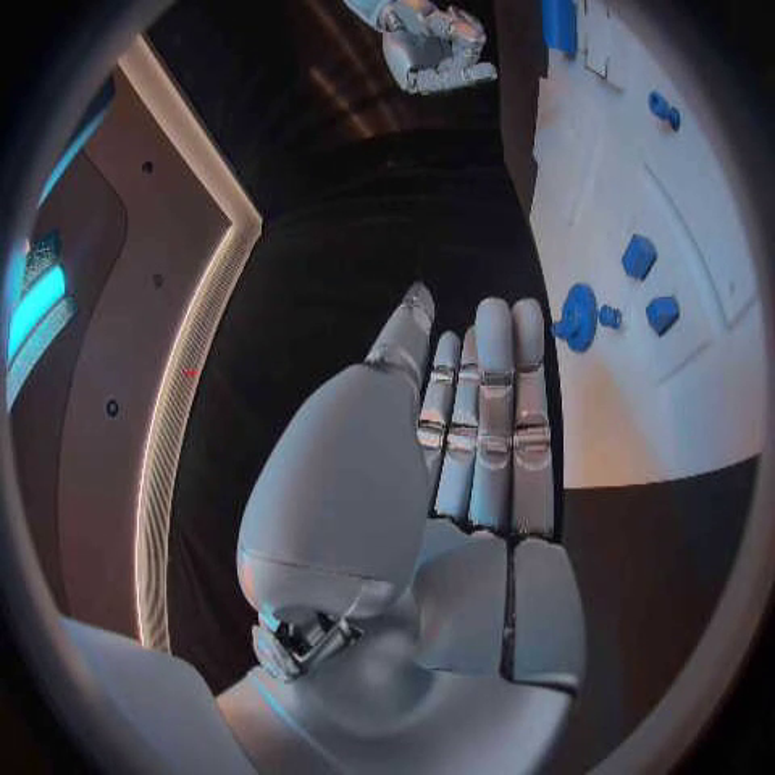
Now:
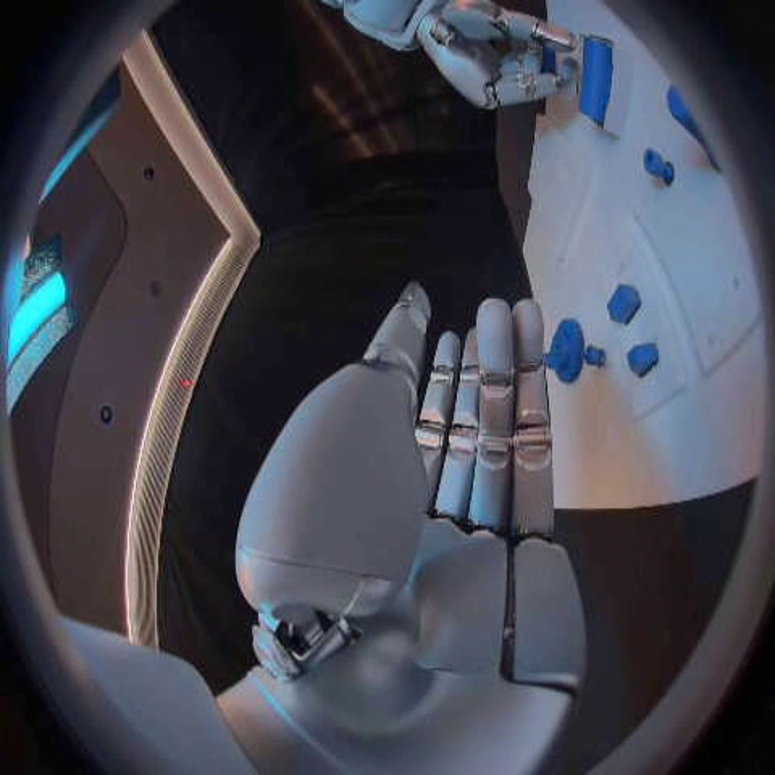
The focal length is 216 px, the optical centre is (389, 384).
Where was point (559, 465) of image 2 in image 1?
[570, 445]
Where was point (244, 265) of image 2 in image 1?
[247, 252]
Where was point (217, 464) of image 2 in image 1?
[224, 451]
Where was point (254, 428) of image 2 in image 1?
[259, 413]
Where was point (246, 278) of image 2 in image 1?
[248, 265]
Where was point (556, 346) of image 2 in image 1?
[567, 313]
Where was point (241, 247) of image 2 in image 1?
[243, 234]
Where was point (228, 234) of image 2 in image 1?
[229, 222]
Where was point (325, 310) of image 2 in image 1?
[328, 292]
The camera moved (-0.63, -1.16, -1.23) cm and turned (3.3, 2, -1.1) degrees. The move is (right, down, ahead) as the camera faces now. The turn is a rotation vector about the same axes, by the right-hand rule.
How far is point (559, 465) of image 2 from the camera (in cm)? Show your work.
In image 1: (570, 445)
Lens distortion: too large to triangulate
Estimated depth: about 20.7 cm
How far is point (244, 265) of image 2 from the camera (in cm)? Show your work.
In image 1: (247, 252)
Lens distortion: too large to triangulate
Estimated depth: about 105.1 cm
